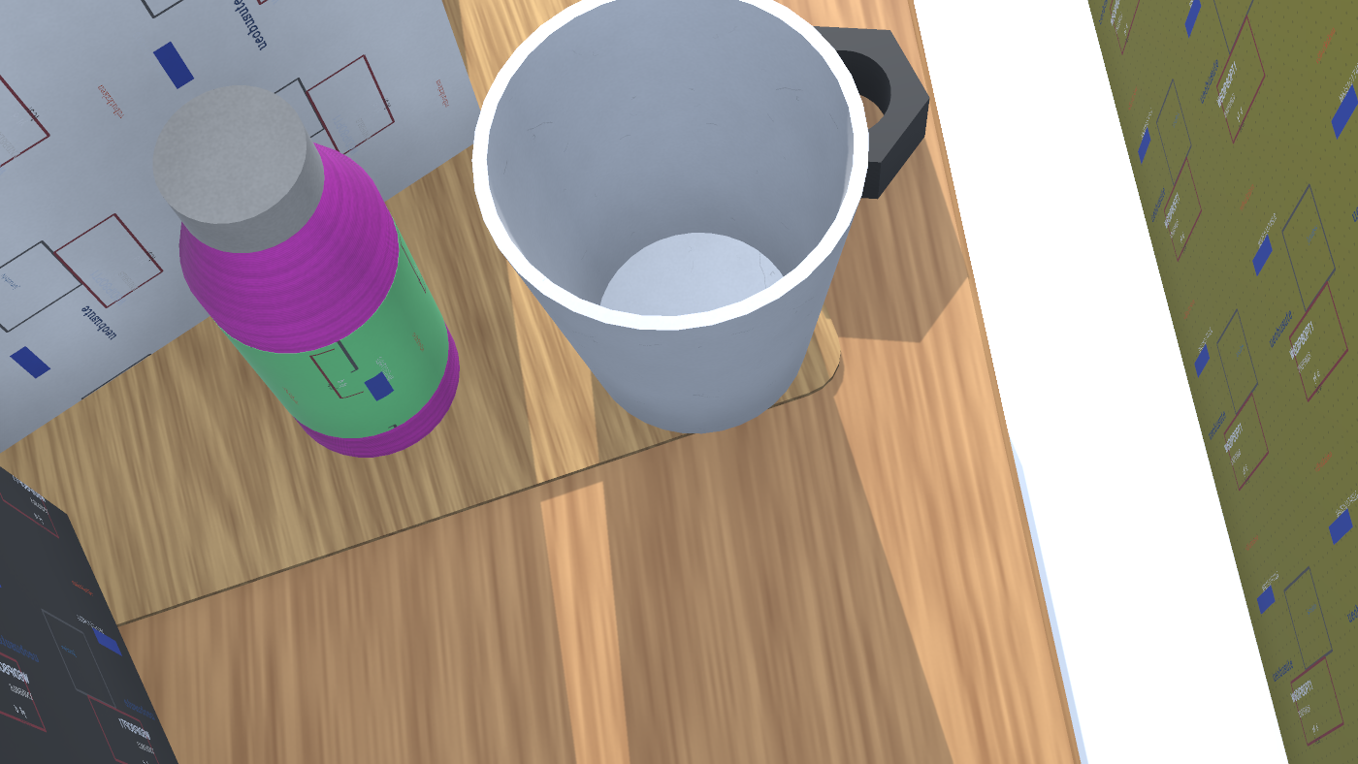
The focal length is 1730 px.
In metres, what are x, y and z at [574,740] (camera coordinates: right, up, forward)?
(-0.024, -0.084, 0.405)

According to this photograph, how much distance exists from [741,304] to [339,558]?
5.65 inches

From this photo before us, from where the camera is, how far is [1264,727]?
1064 mm

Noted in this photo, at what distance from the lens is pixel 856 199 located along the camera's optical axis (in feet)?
1.12

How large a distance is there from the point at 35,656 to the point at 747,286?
190 mm

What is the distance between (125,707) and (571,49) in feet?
0.58

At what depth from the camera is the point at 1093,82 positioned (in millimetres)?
1233

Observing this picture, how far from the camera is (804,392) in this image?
0.43 m

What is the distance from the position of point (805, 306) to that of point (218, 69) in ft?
0.45

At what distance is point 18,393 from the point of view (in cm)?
42.3

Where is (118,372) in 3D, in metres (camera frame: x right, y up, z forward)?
(-0.144, 0.002, 0.443)

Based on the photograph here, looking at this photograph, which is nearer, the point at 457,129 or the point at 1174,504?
the point at 457,129

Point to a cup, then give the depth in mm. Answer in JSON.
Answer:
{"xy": [676, 195], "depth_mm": 428}

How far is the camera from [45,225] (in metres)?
0.38

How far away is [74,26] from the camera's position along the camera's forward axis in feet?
1.11

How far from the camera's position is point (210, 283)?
0.35 meters

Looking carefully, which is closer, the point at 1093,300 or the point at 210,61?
the point at 210,61

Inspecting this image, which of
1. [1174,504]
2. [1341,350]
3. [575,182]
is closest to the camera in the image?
[575,182]
